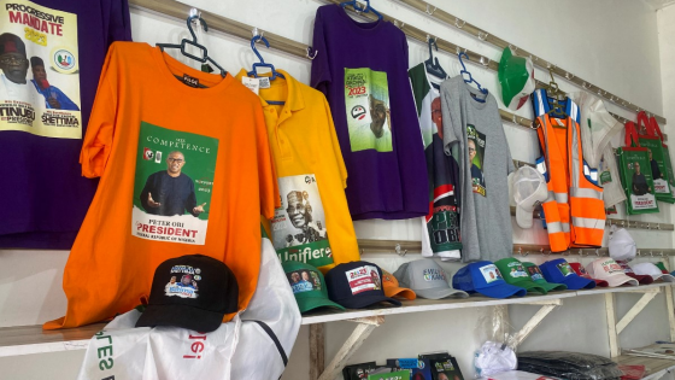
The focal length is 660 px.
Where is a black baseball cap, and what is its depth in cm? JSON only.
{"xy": [191, 293], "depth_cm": 133.3}
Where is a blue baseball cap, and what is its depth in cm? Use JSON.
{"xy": [485, 281], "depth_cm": 208.0}
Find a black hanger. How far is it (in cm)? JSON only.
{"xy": [193, 44], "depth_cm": 173.4}
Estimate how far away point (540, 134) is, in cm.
291.9
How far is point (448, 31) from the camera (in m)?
2.603
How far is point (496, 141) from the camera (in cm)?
248.8
